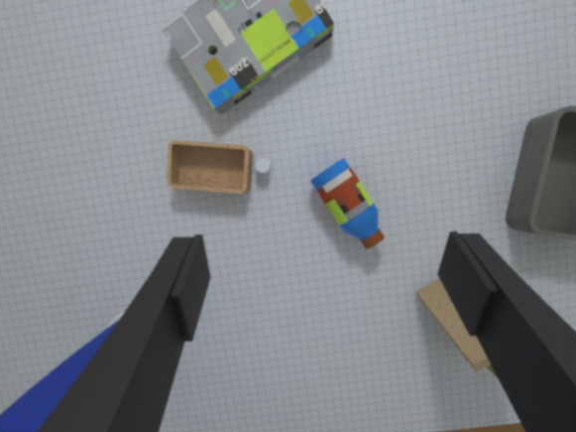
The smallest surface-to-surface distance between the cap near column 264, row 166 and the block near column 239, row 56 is 80 millimeters.
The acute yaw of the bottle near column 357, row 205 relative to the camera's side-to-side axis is 56°.
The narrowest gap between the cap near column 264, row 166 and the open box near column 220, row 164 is 7 millimeters.
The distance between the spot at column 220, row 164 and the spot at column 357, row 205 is 196 millimeters.
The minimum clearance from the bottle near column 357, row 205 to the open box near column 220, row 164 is 81 millimeters.
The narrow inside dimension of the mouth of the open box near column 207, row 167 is 52 millimeters.
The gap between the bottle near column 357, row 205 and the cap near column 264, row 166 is 57 millimeters.
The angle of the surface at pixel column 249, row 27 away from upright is 90°.
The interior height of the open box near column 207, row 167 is 27 millimeters.
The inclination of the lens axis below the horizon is 84°.
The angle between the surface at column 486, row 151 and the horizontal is 0°.
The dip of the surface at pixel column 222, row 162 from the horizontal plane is 0°.
